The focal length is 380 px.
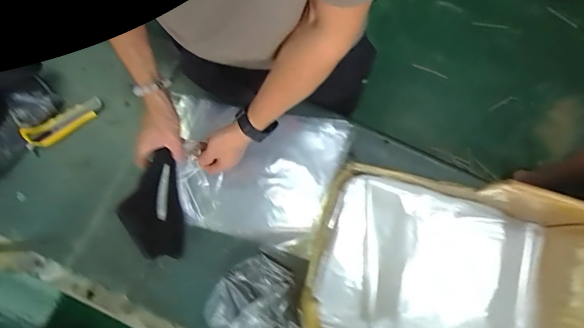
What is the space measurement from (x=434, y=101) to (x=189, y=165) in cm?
122.5

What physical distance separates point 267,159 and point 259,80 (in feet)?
0.513

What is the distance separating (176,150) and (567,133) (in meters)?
1.595

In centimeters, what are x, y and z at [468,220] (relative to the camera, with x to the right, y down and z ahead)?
(34.3, 10.9, 73.6)

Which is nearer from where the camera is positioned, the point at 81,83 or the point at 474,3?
the point at 81,83

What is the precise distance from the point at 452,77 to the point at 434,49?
0.484 feet

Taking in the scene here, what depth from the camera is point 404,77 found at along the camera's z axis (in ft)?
5.259

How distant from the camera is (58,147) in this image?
780 mm

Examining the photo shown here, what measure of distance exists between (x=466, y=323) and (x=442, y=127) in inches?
40.46

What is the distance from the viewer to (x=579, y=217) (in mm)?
586

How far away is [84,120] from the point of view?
0.759 m

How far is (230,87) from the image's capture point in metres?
0.709

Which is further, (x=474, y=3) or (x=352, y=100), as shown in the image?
(x=474, y=3)

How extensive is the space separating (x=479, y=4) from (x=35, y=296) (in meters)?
1.927

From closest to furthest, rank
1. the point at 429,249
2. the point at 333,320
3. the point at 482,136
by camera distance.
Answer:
the point at 333,320, the point at 429,249, the point at 482,136

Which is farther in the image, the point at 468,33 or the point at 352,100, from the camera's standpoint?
the point at 468,33

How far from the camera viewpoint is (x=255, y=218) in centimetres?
74.1

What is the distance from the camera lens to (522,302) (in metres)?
0.688

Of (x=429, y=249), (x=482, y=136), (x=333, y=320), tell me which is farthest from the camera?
(x=482, y=136)

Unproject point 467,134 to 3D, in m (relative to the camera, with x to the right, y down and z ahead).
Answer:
(0.727, -0.121, 1.569)

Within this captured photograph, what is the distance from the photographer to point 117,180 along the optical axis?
2.619ft

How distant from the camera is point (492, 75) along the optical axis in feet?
5.348

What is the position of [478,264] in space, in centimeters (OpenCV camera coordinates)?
(35.5, 19.2, 72.3)
